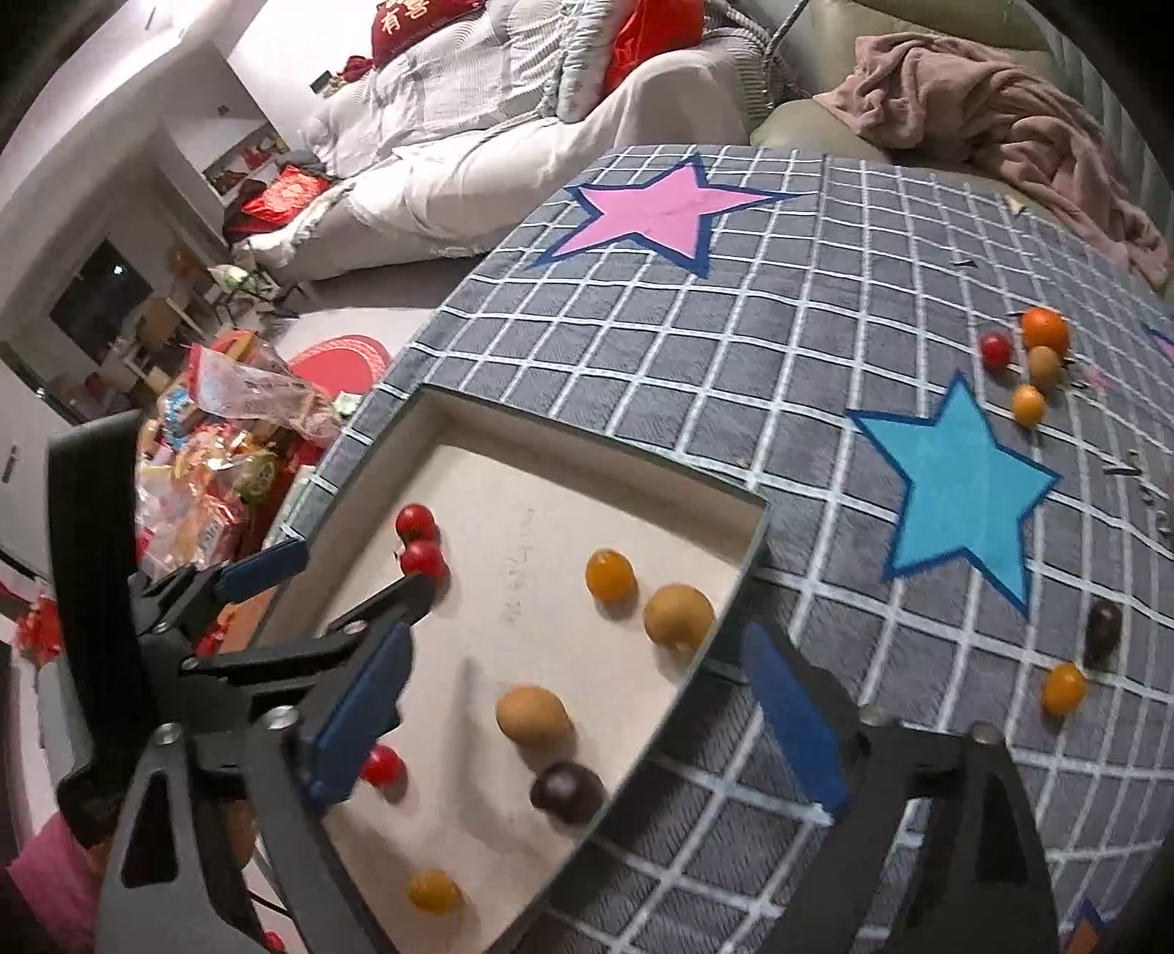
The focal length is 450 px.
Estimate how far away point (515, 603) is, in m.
0.201
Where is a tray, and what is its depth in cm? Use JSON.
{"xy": [523, 494], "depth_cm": 22.8}
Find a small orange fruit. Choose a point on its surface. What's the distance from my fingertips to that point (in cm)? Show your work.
Where the fingertips would meet: at (579, 626), depth ≈ 12.9 cm
Small orange fruit: at (609, 574), depth ≈ 17.8 cm
Ahead = object depth - fingertip depth = 17.8 - 12.9 = 4.9 cm
Right of the fingertips ≈ 1.2 cm
Down from the fingertips ≈ -0.8 cm
Straight-line distance = √(ahead² + right² + down²) = √(4.9² + 1.2² + (-0.8)²) = 5.1 cm
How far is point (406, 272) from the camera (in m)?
1.648
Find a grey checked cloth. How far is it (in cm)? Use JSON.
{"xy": [833, 299], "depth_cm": 22.6}
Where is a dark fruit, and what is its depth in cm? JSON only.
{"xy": [569, 789], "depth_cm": 13.6}
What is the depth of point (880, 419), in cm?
18.4
